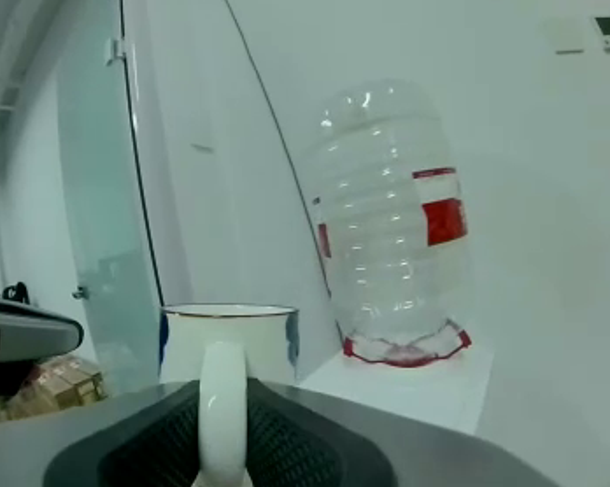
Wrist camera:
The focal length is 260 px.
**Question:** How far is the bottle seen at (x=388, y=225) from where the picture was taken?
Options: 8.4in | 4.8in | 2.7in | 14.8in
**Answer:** 14.8in

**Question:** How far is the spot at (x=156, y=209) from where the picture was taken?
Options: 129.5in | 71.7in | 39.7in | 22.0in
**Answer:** 22.0in

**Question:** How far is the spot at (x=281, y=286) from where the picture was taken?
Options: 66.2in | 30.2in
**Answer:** 30.2in

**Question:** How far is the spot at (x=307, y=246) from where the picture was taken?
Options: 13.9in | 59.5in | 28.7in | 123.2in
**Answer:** 28.7in

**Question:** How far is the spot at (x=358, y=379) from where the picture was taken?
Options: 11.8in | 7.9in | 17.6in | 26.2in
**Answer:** 17.6in

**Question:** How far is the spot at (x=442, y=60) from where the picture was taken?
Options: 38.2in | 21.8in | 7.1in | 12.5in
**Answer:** 21.8in

